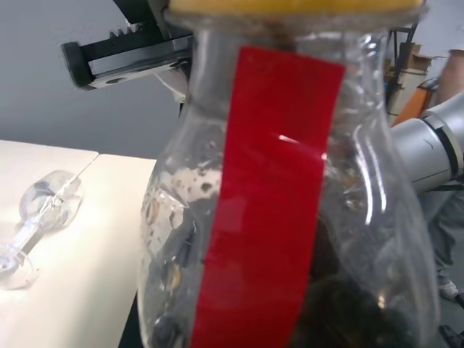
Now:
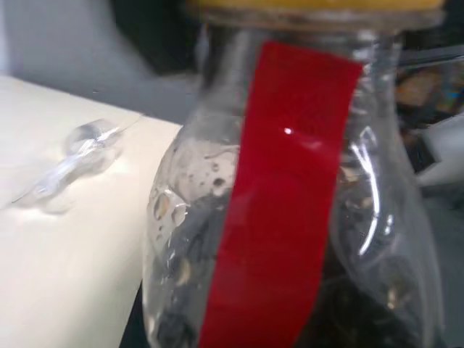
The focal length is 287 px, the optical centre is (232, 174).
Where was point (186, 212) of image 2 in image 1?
moved
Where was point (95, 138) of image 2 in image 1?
[53, 193]
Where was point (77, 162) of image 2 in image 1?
[38, 223]
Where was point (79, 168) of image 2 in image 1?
[41, 229]
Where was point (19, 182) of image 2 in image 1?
out of view
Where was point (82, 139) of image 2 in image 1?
[39, 196]
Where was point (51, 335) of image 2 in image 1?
out of view
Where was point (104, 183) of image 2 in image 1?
[70, 239]
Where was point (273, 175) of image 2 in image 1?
moved
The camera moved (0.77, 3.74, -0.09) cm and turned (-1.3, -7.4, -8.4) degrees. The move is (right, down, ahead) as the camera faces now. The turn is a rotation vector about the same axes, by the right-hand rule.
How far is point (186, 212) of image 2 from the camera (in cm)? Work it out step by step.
Same point in image 1: it moved, so can't triangulate
Depth ~ 7.7 cm
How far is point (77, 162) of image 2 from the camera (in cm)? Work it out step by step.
Same point in image 1: (38, 223)
Lens distortion: small
Corrected for the turn = (38, 223) rotated by (1.3, 7.4, 8.4) degrees = (84, 189)
Shift in y = 189 - 162 = 27 px
Pixels from centre = 189 - 174 = 15 px
Depth = (focal length * move down - pixels from centre * move ahead) / shift = (287 * 3.74 - 15 * (-0.09)) / 27 = (1073.38 - (-1.35)) / 27 = 1074.73 / 27 = 39.8 cm
